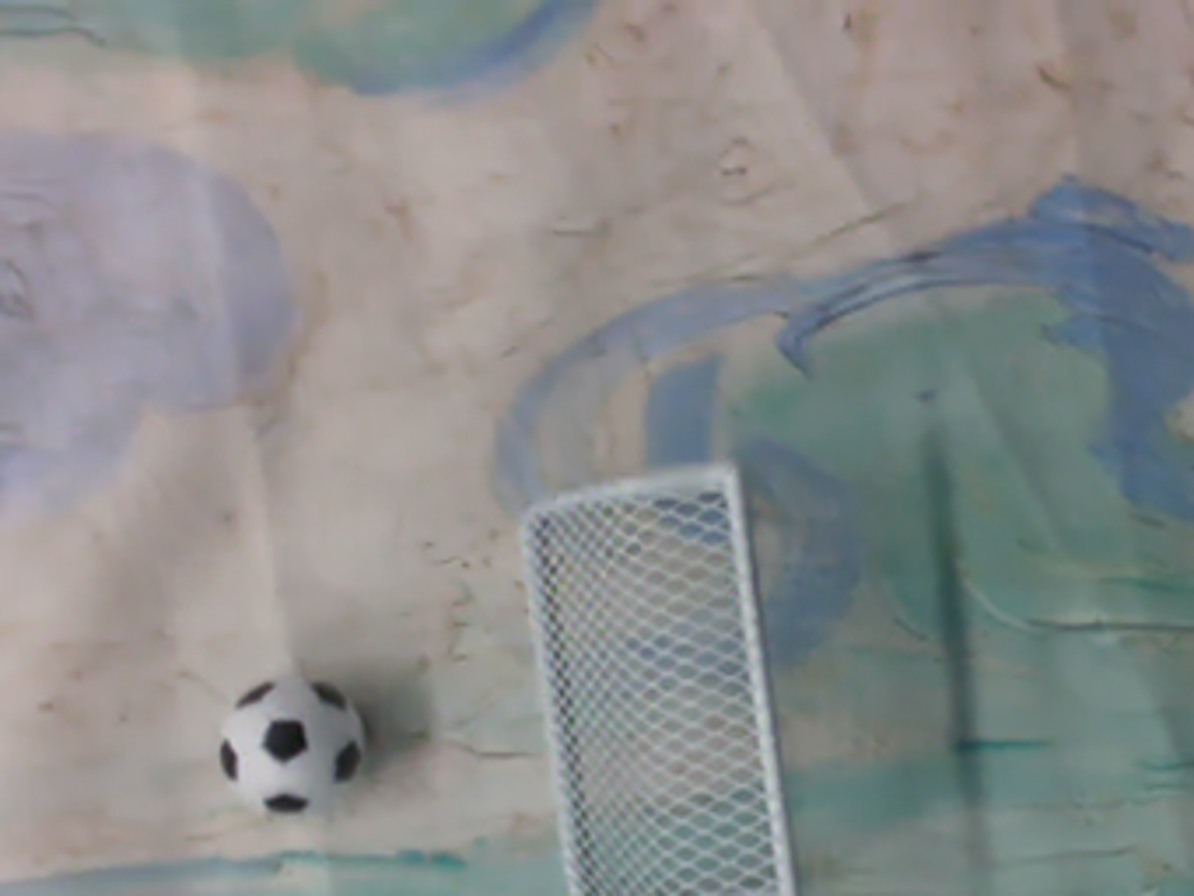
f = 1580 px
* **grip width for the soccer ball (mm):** 33
